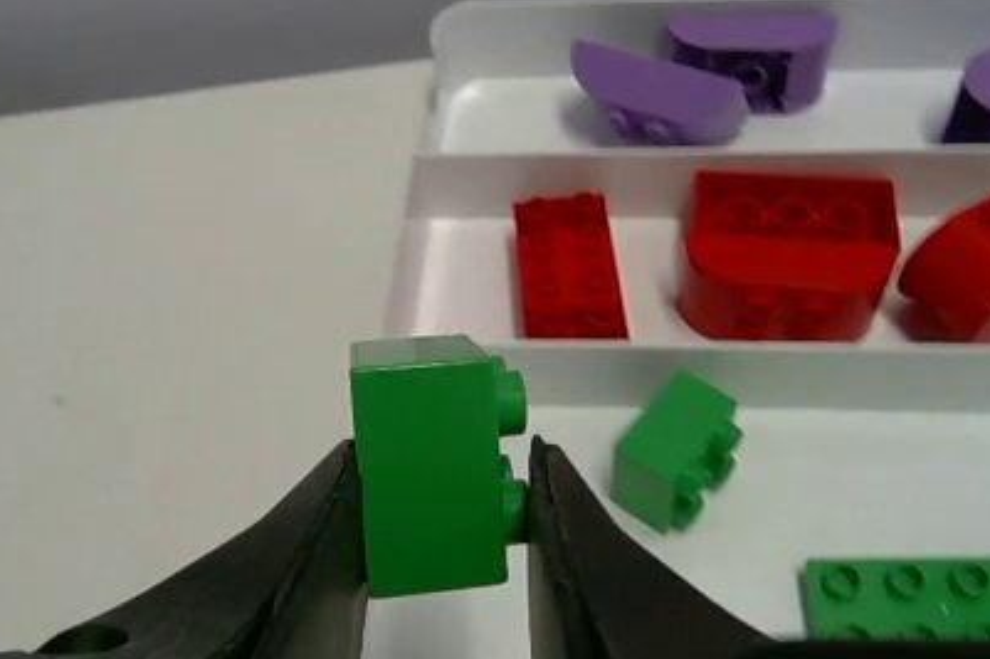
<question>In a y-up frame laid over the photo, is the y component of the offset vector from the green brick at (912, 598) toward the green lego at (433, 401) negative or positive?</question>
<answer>positive</answer>
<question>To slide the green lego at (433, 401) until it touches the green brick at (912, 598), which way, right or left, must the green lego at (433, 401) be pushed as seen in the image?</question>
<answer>right</answer>
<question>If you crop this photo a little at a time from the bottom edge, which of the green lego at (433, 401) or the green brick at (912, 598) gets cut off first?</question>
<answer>the green brick</answer>
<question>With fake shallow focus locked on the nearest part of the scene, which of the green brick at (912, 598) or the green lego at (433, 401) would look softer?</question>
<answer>the green brick</answer>
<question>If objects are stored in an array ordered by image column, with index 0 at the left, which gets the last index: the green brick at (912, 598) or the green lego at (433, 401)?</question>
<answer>the green brick</answer>
